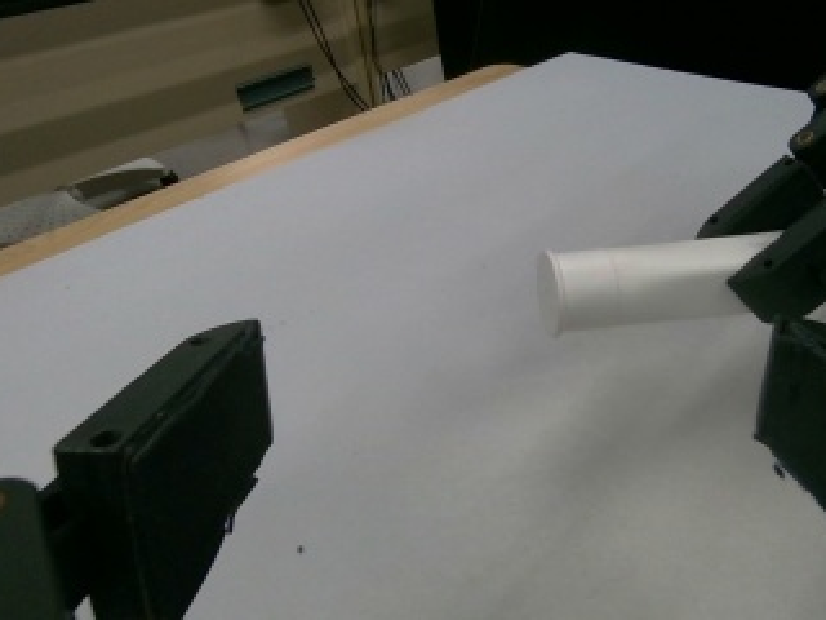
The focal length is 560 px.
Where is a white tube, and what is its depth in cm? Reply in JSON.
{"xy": [610, 288], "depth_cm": 16.1}
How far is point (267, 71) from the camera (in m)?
1.372
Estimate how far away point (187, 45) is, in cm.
123.0
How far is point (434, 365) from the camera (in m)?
0.238
